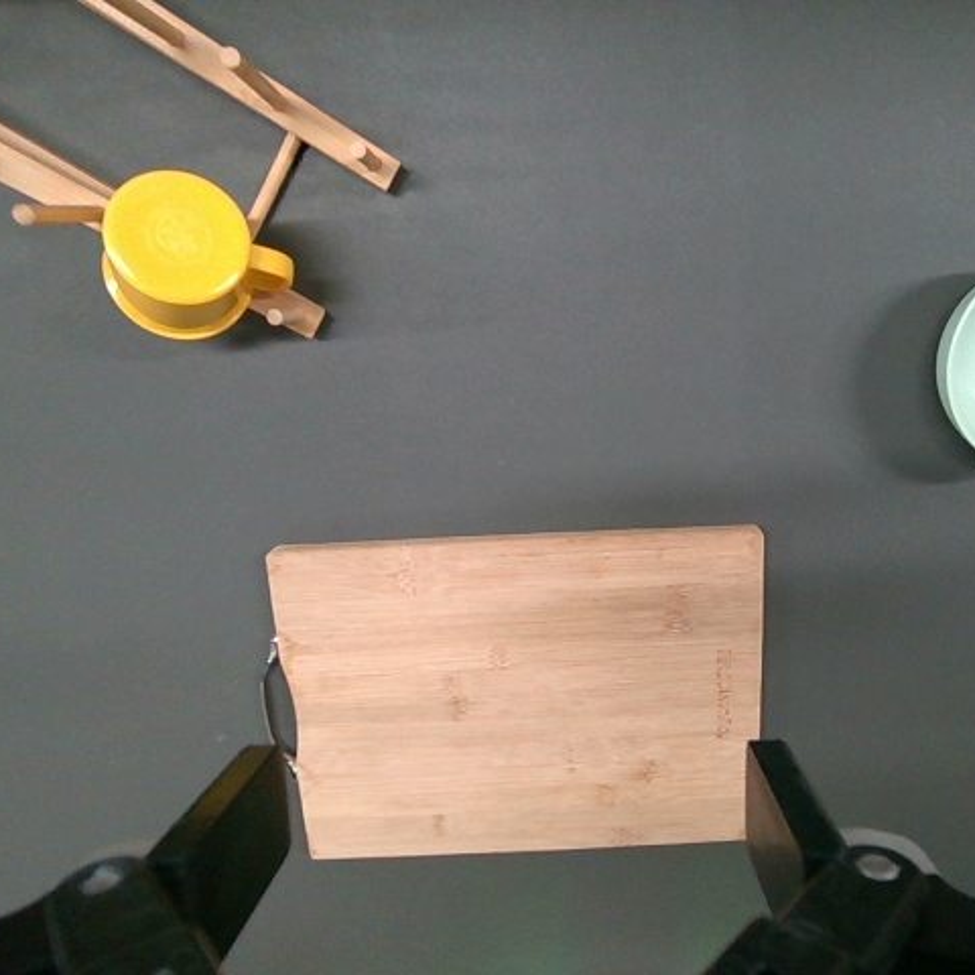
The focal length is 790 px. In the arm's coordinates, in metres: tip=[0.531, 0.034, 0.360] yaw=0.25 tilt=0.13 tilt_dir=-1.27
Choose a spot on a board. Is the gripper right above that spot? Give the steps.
Board: at (521, 681)
Spot straight below the gripper: (549, 473)
Offset right in the image ≈ -0.024 m
Offset up in the image ≈ -0.145 m
Image right, in the arm's axes = (cos(yaw), sin(yaw)) = (cos(0.25), sin(0.25)) = (0.969, 0.247)
Image up, in the arm's axes = (-sin(yaw), cos(yaw)) = (-0.247, 0.969)
Move = offset right * image right + offset up * image up = -0.024 * (0.969, 0.247) + (-0.145) * (-0.247, 0.969) = (0.013, -0.146) m
Goal = tip + move = (0.531, 0.034) + (0.013, -0.146) = (0.544, -0.112) m
Length of the move = sqrt(0.013^2 + (-0.146)^2) = 0.147 m
Lined up (within 0.02 m)? 0.147 >= 0.02, so no
